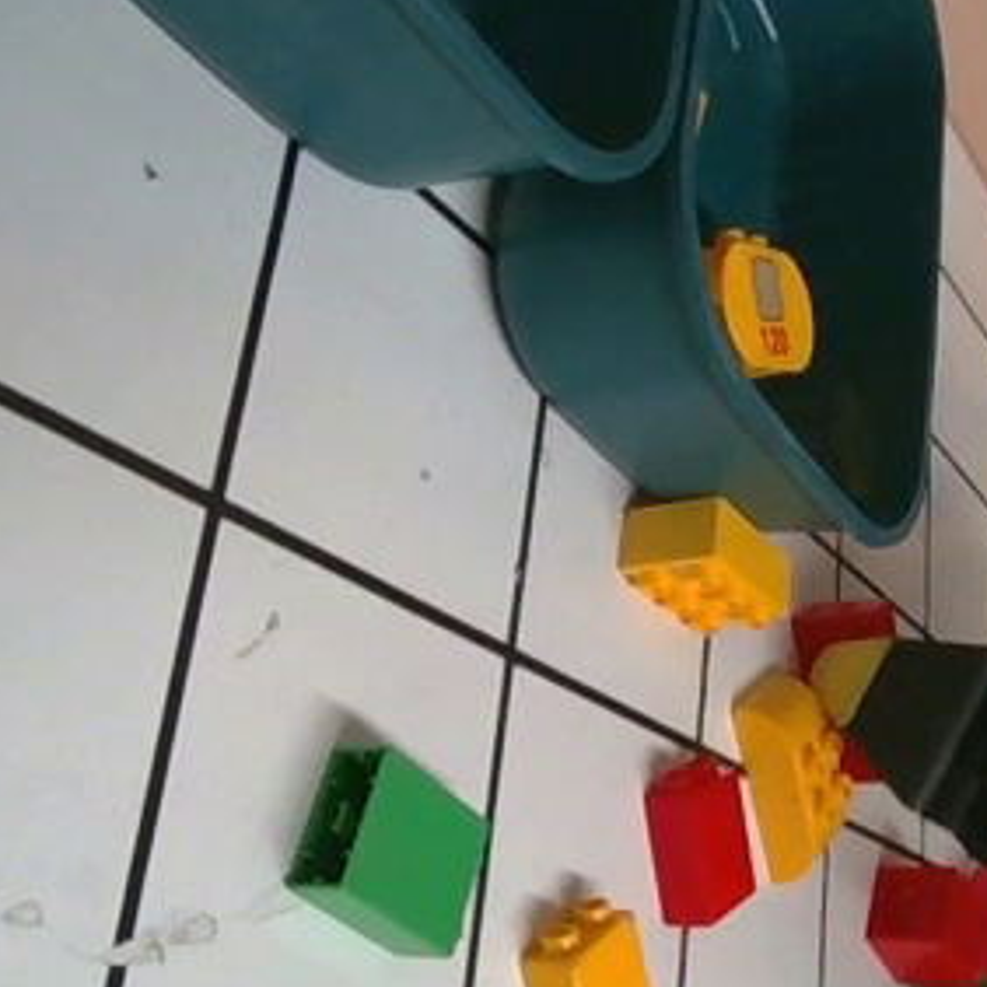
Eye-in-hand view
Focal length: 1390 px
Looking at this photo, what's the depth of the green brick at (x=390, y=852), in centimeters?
Approximately 28.0 centimeters
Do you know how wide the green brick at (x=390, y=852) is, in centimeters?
Approximately 3.9 centimeters
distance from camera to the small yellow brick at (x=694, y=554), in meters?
Approximately 0.386 meters
